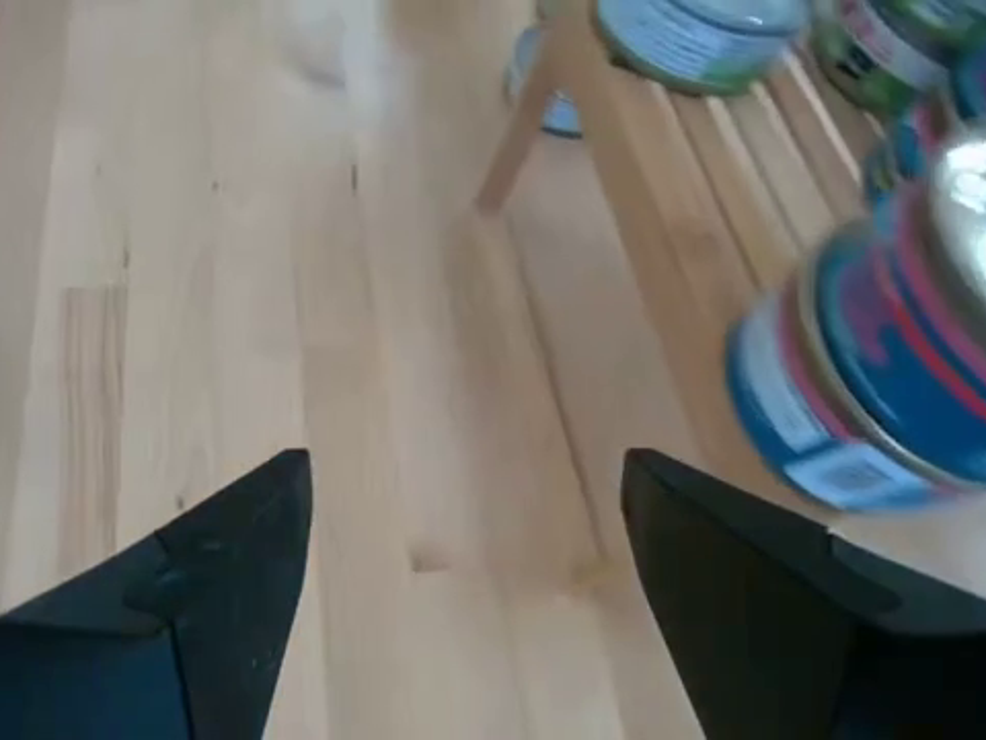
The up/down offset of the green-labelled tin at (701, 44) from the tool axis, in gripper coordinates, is 8.4 centimeters up.
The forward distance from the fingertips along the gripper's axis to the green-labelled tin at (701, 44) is 19.0 centimeters.
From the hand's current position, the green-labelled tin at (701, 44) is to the right.
